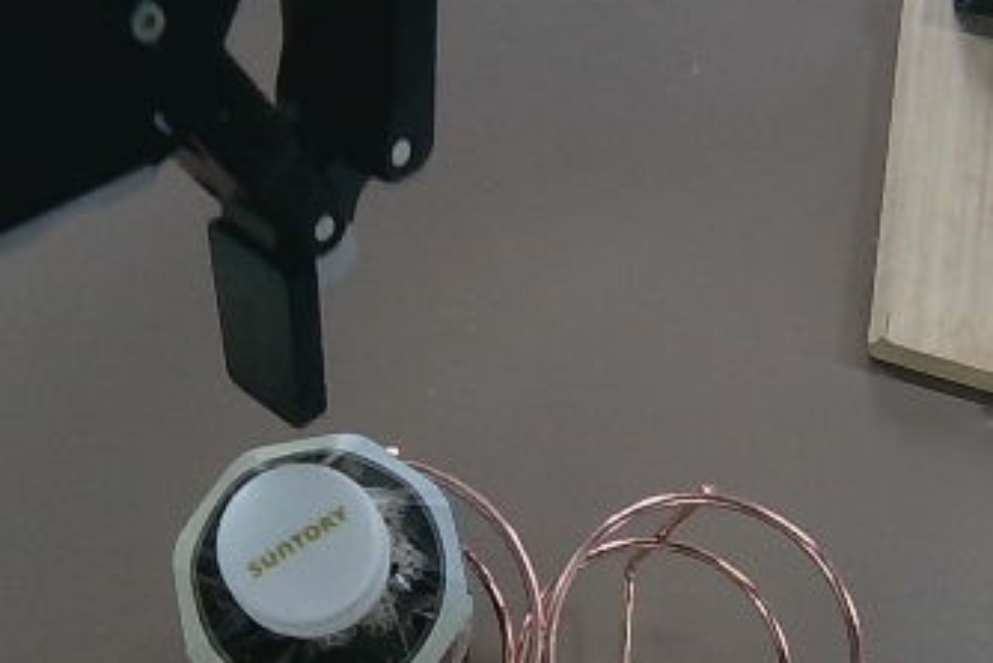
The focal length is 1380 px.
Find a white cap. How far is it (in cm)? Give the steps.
Pixel: (304, 545)
Opposite edges: (265, 473), (344, 630)
Size in pixels = sqrt((344 - 265)^2 + (630 - 473)^2) = 176 px
Real size ≈ 3.6 cm
Depth = focal length * real size / size in pixels = 1380 * 3.6 / 176 = 28.2 cm
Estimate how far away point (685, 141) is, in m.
0.569
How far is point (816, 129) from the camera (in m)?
0.587
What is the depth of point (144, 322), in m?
0.489
